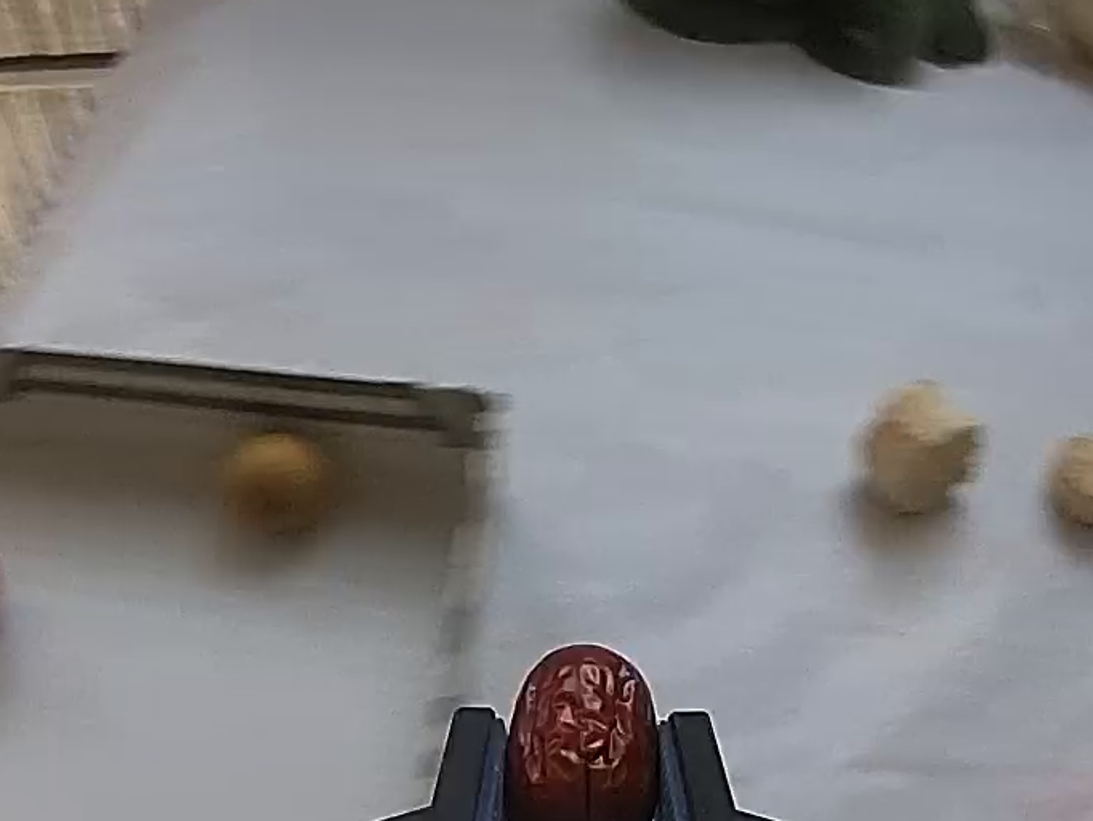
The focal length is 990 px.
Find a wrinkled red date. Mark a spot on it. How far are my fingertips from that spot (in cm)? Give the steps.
Where the fingertips would meet: pixel (573, 769), depth ~ 13.1 cm
Wrinkled red date: pixel (582, 733), depth ~ 11.5 cm
Forward = object depth - fingertip depth = 11.5 - 13.1 = -1.6 cm
Right of the fingertips ~ 0.1 cm
Down from the fingertips ~ -0.9 cm
Total distance = sqrt(forward**2 + right**2 + down**2) = sqrt((-1.6)**2 + 0.1**2 + (-0.9)**2) = 1.8 cm
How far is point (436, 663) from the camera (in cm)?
21.8
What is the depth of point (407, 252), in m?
0.288
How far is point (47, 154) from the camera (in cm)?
76.8
